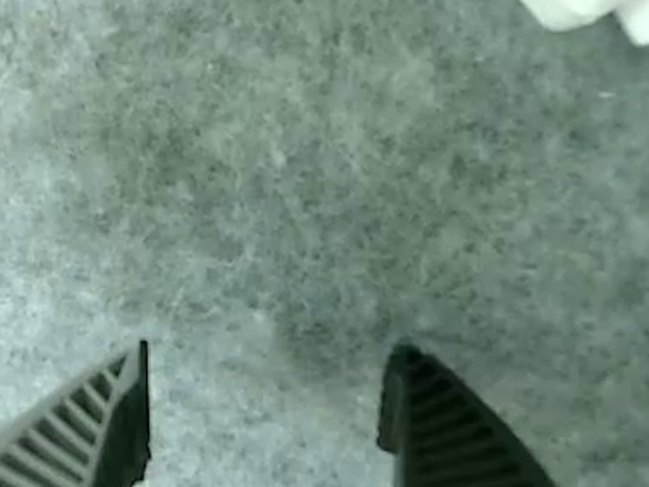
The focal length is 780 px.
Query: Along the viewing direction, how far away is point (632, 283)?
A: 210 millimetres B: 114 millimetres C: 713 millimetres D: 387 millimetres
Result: B
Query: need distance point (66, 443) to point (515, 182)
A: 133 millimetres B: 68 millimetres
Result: B
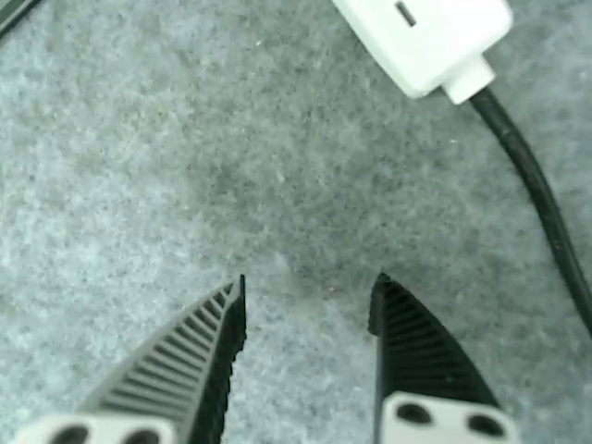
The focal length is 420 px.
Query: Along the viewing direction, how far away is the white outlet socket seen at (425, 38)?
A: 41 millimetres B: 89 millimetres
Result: B
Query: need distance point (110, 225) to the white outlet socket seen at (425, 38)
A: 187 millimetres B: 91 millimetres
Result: B
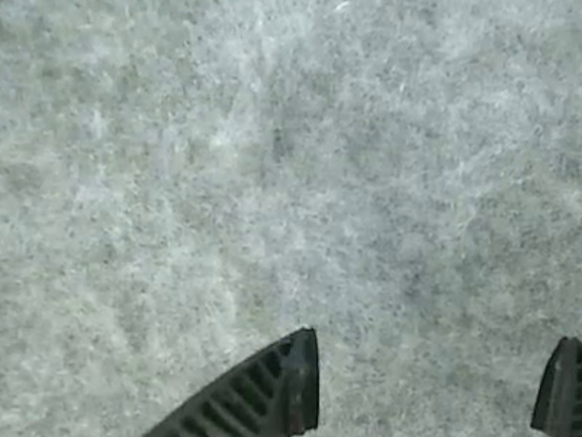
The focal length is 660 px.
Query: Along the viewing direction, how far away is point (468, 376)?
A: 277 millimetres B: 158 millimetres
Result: B
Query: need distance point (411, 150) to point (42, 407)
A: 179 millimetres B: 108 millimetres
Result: B
